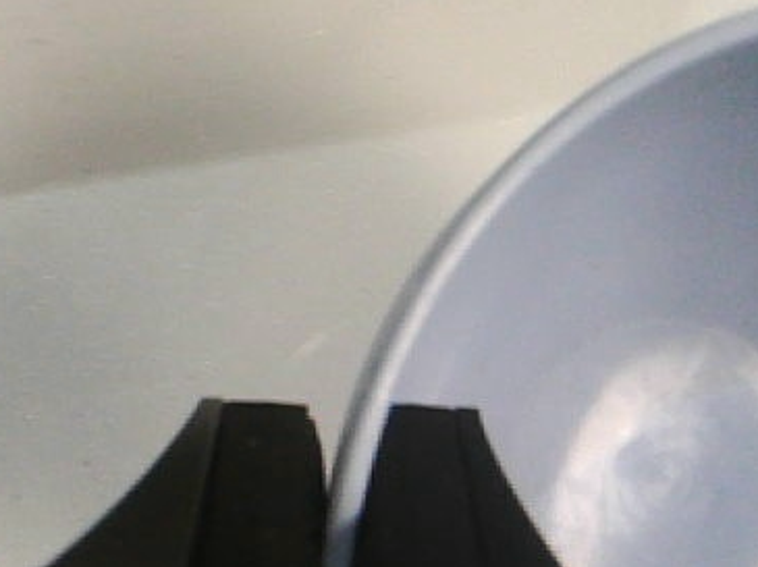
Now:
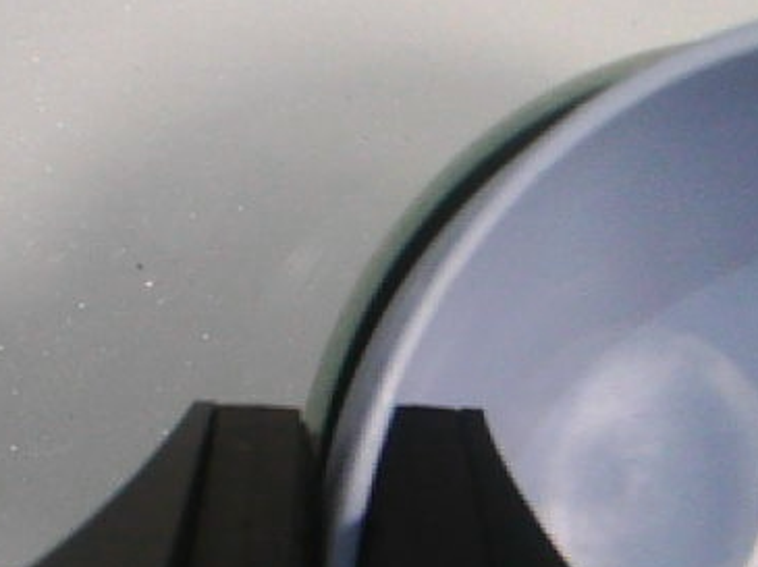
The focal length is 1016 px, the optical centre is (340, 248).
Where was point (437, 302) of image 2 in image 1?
moved
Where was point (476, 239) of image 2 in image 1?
moved
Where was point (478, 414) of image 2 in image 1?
on the gripper
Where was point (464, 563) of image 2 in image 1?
on the gripper
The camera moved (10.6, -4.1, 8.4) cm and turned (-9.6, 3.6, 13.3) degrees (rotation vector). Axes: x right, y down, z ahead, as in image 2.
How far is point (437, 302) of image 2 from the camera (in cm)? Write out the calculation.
Same point in image 1: it moved, so can't triangulate
Depth ≈ 12.0 cm
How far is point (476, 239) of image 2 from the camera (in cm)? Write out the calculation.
Same point in image 1: it moved, so can't triangulate
Depth ≈ 12.6 cm
